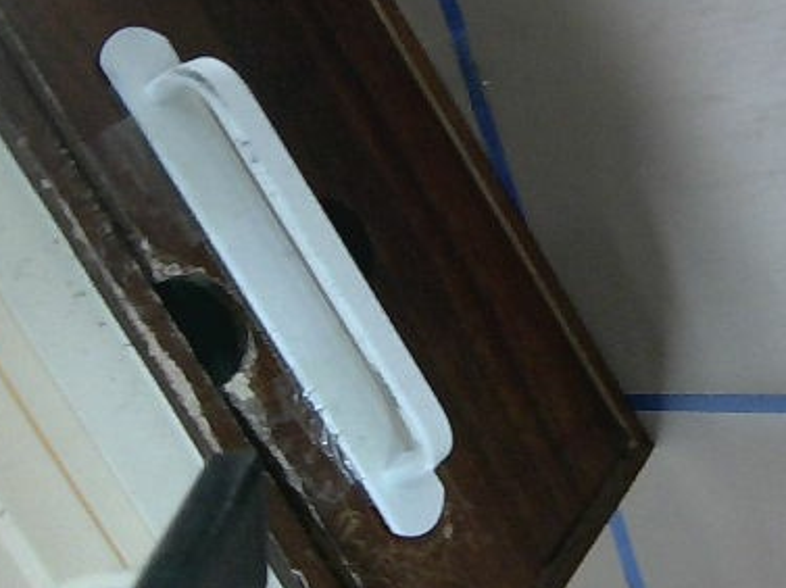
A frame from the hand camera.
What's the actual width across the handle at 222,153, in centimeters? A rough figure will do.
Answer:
~4 centimeters
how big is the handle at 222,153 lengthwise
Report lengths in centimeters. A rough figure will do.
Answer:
~20 centimeters
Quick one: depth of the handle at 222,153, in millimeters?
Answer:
~330 millimeters
